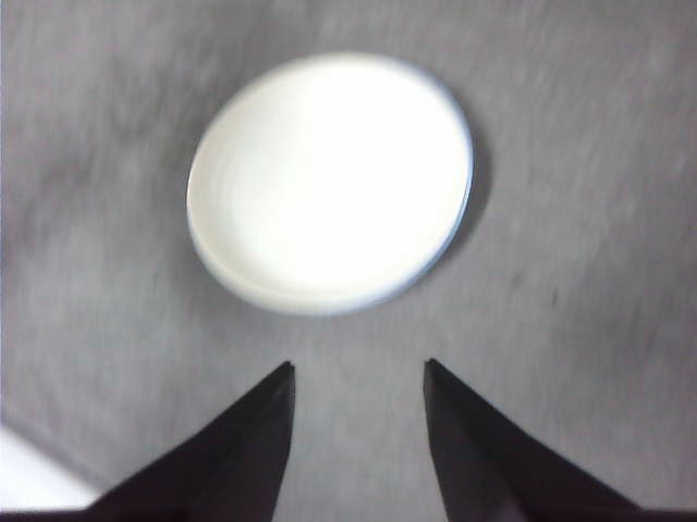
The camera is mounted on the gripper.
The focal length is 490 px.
<question>When you look at this picture and think about how far things are from the camera, which would you say is nearer, the point at (x=482, y=226) or the point at (x=20, y=370)?
Options: the point at (x=482, y=226) | the point at (x=20, y=370)</question>
<answer>the point at (x=482, y=226)</answer>
<question>So how far away from us is the white plate at (x=329, y=179) in this picture?
Options: 9.6 cm | 75.2 cm | 19.0 cm | 37.8 cm</question>
<answer>37.8 cm</answer>
<question>how far away is the point at (x=485, y=488) from the camera in this shot
Options: 8.0 cm | 4.1 cm | 30.5 cm | 15.6 cm</question>
<answer>8.0 cm</answer>
<question>How far away does the point at (x=270, y=338) sit from the point where this was shot?
Options: 35.8 cm | 136.0 cm | 18.4 cm | 69.8 cm</question>
<answer>35.8 cm</answer>
<question>Looking at this photo, what's the depth of the point at (x=414, y=352)?
Options: 32.4 cm | 21.5 cm</question>
<answer>32.4 cm</answer>
<question>Is the point at (x=626, y=76) nearer to the point the photo was taken from than the point at (x=587, y=345)?
Options: No | Yes</question>
<answer>No</answer>
